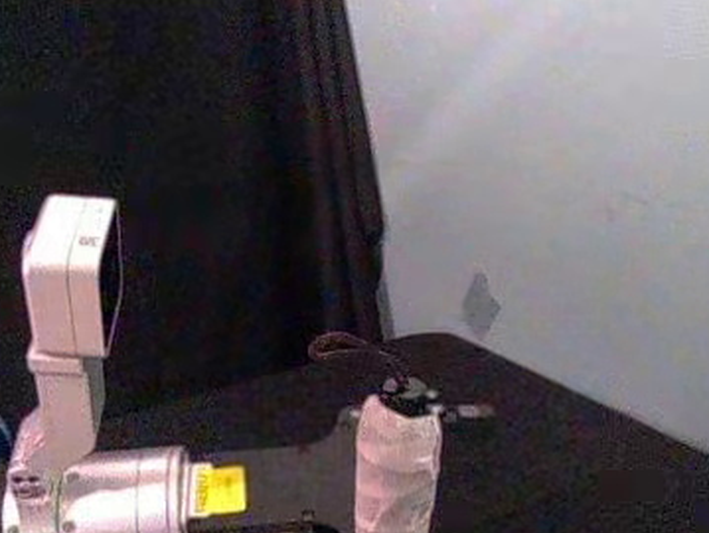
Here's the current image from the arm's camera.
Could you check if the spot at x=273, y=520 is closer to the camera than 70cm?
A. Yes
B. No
A. Yes
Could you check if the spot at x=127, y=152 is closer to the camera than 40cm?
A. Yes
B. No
B. No
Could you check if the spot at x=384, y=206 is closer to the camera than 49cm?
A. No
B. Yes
A. No
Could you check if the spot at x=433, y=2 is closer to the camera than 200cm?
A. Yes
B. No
A. Yes
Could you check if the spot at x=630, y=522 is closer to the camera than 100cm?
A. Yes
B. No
A. Yes
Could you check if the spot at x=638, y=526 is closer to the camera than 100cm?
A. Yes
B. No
A. Yes
